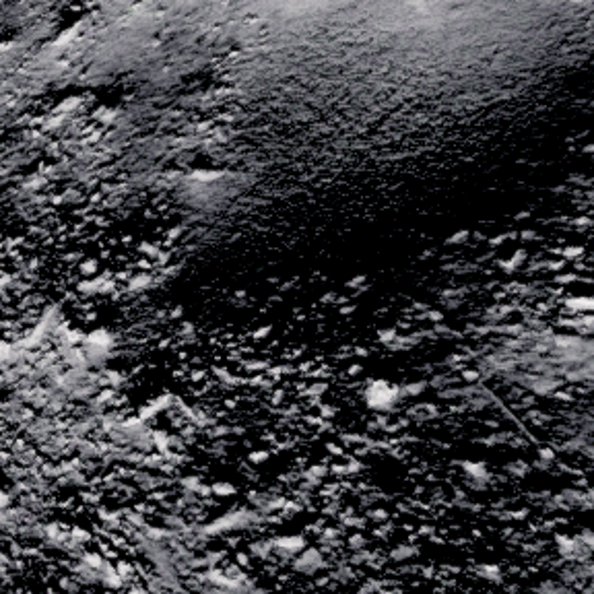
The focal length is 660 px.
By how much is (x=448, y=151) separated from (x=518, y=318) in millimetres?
373

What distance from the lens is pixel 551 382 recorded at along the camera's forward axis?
121 centimetres

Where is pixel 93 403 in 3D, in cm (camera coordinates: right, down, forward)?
(-49, 24, 160)

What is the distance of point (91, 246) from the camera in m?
1.77

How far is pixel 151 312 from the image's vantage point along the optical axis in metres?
1.61

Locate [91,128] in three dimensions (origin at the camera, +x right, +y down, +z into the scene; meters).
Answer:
(-0.64, -0.52, 1.93)

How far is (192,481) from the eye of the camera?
1.43 m

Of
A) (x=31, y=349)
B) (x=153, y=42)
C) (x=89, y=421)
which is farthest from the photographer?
(x=153, y=42)

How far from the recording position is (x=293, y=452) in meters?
1.36

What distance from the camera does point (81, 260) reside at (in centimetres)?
177

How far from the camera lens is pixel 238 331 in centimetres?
149

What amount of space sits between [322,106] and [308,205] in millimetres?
265

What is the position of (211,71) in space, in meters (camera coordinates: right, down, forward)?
(-0.24, -0.64, 1.78)

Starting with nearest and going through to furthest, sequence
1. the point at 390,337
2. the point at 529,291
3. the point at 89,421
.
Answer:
the point at 529,291 < the point at 390,337 < the point at 89,421

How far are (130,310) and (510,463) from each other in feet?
2.95

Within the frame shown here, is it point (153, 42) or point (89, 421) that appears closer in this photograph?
point (89, 421)

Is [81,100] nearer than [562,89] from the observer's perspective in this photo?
No

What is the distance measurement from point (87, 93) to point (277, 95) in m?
0.73

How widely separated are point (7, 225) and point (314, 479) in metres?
1.25

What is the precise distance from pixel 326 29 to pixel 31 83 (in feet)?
3.77

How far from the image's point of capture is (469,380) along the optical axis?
1263 millimetres

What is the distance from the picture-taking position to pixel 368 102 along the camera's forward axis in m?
1.53

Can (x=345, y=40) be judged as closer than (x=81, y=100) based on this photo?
Yes
